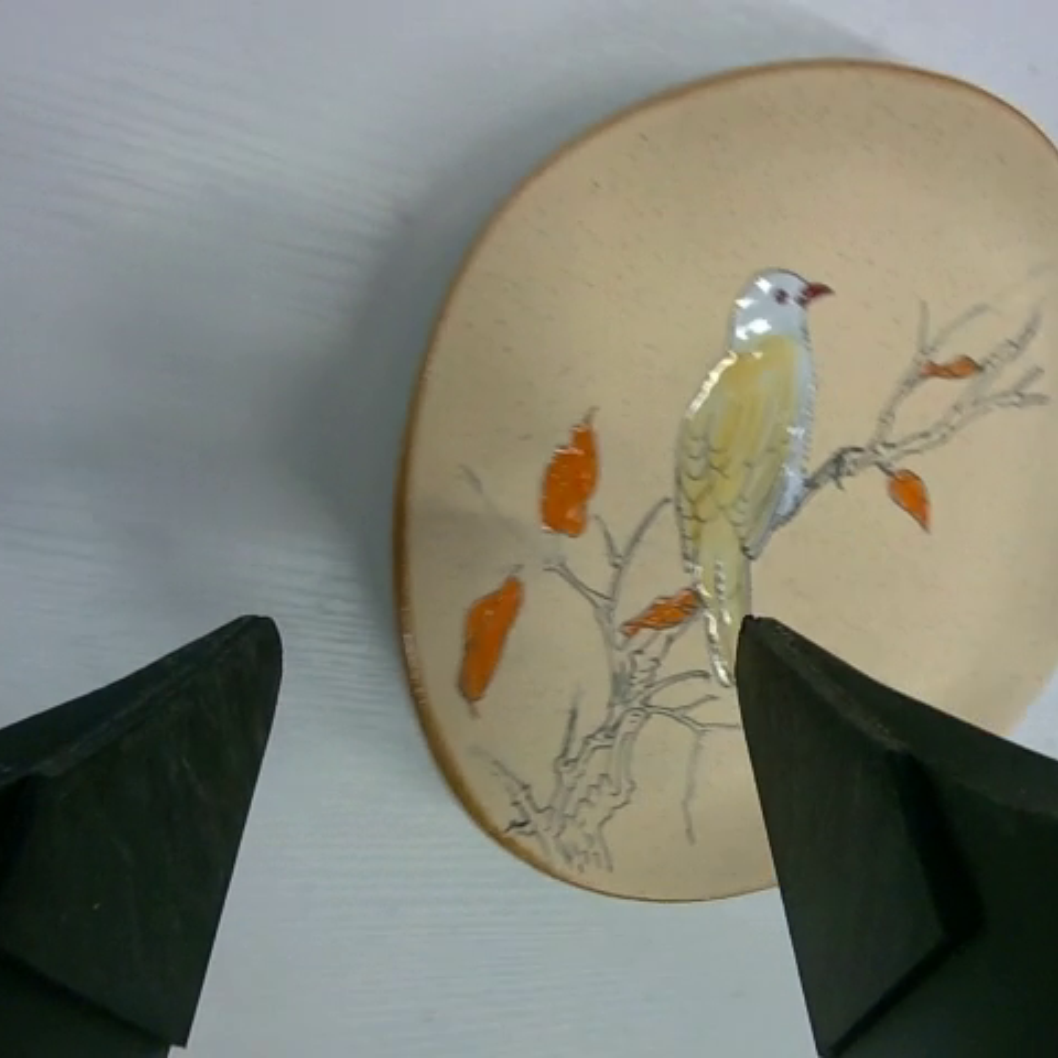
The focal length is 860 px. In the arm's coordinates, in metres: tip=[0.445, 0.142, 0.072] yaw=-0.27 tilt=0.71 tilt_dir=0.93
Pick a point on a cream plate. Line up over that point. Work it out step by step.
Cream plate: at (776, 441)
Going straight down, the gripper lands at: (461, 580)
Offset right in the image ≈ 0.080 m
Offset up in the image ≈ 0.025 m
Image right, in the arm's axes = (cos(yaw), sin(yaw)) = (cos(-0.27), sin(-0.27)) = (0.964, -0.267)
Image up, in the arm's axes = (-sin(yaw), cos(yaw)) = (0.267, 0.964)
Move = offset right × image right + offset up × image up = 0.080 × (0.964, -0.267) + 0.025 × (0.267, 0.964) = (0.084, 0.003) m
New position = tip + move = (0.445, 0.142) + (0.084, 0.003) = (0.529, 0.145) m
Length of the move = √(0.084² + 0.003²) = 0.084 m
Already lined up (within 0.02 m)? 0.084 ≥ 0.02, so no
